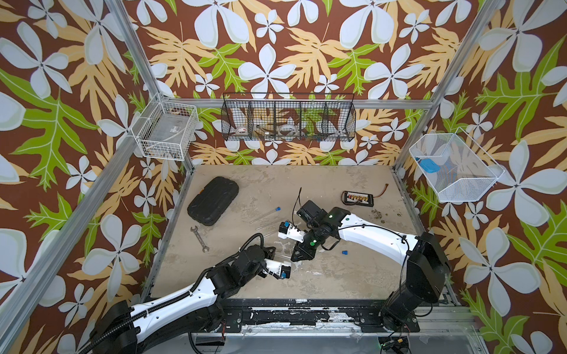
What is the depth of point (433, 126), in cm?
98.4
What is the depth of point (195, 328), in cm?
61.2
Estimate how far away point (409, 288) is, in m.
0.49
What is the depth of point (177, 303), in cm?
49.3
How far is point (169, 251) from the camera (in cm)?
92.2
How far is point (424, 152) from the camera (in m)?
1.04
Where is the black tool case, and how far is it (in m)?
(213, 201), 1.005 m
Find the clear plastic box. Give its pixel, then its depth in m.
(170, 128), 0.875 m
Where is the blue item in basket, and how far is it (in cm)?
(430, 166), 86.8 cm
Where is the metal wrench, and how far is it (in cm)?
(205, 249), 92.4 cm
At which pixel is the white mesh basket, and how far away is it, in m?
(443, 159), 0.899 m
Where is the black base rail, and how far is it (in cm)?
(348, 316), 76.8 cm
